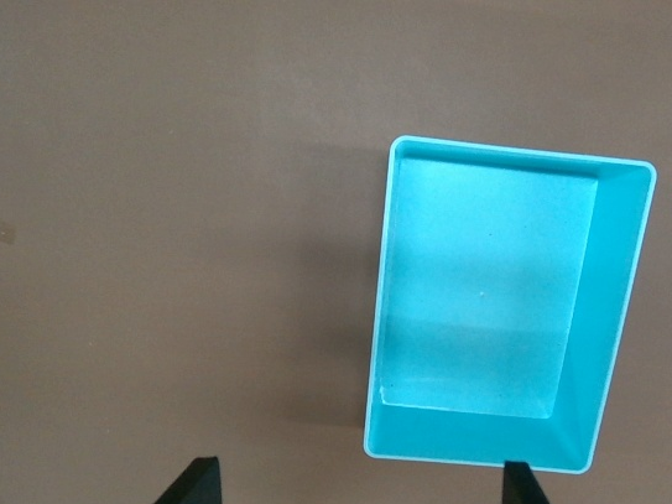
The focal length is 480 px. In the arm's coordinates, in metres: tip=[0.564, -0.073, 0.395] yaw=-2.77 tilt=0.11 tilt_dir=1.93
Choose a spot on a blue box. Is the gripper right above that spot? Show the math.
Blue box: at (511, 244)
Where the gripper would land: (383, 291)
Gap right in the image ~ 0.144 m
Gap up in the image ~ 0.032 m
Image right, in the arm's axes = (cos(yaw), sin(yaw)) = (cos(-2.77), sin(-2.77)) = (-0.932, -0.363)
Image up, in the arm's axes = (-sin(yaw), cos(yaw)) = (0.363, -0.932)
Move = gap right * image right + gap up * image up = 0.144 * (-0.932, -0.363) + 0.032 * (0.363, -0.932) = (-0.123, -0.082) m
Target = tip + move = (0.564, -0.073) + (-0.123, -0.082) = (0.441, -0.155) m
Length of the move = sqrt((-0.123)**2 + (-0.082)**2) = 0.148 m
Lined up (within 0.02 m)? 0.148 >= 0.02, so no
